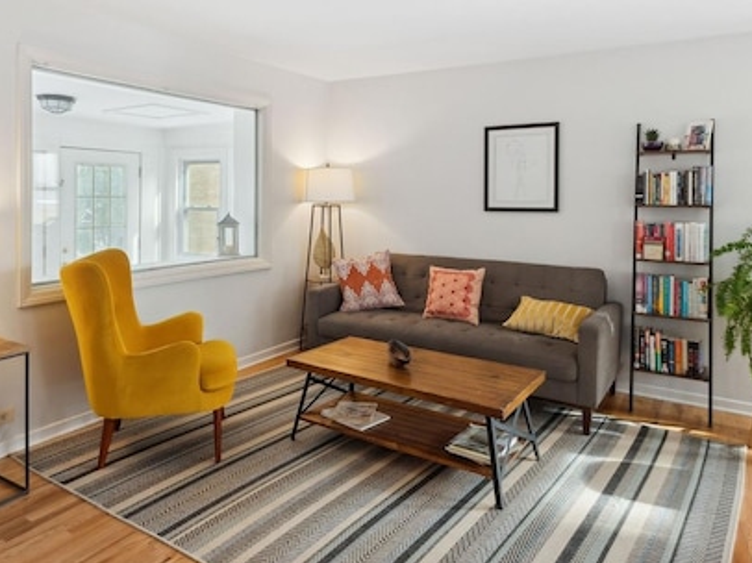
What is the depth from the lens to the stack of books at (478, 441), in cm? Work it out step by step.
Opposite edges: (456, 434), (511, 454)
Real size parallel to the image plane ≈ 27.6 cm
Size in pixels = √((511 - 456)² + (454 - 434)²) = 59 px
Focal length ≈ 610 px
Distance = focal length × real size / size in pixels = 610 × 27.6 / 59 = 285.4 cm
